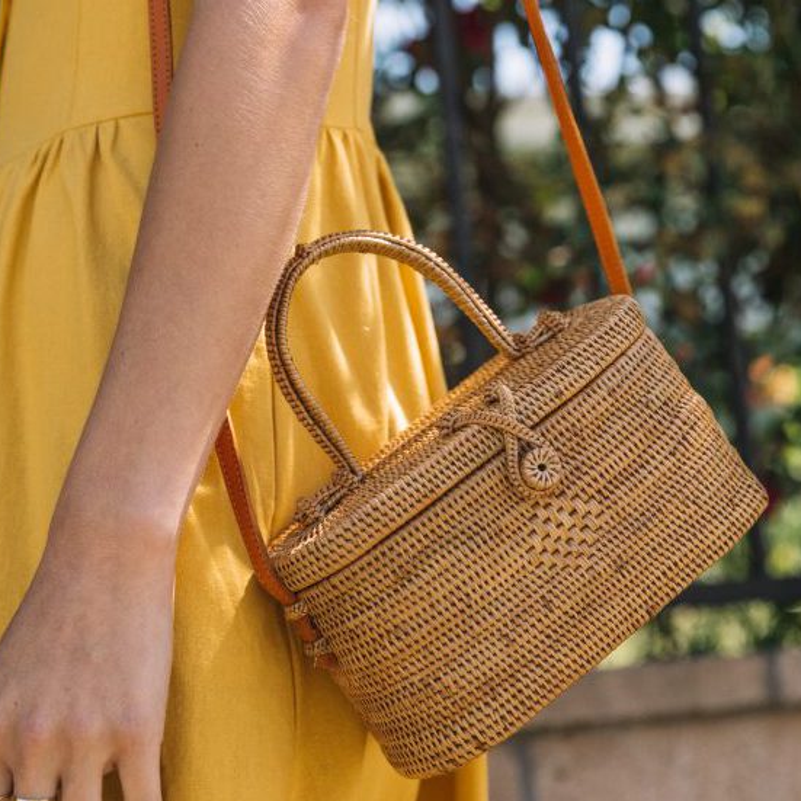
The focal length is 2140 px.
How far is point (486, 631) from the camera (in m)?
0.951
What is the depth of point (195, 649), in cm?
92.1
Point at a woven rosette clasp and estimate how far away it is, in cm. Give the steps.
Location: (513, 436)
Edges: (458, 407), (557, 486)
Span in the image = √((557 − 458)² + (486 − 407)²) = 127 px
Physical span ≈ 5.6 cm
Distance = focal length × physical span ÷ span in the image = 2140 × 5.6 ÷ 127 = 94.4 cm
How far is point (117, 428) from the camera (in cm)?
86.8
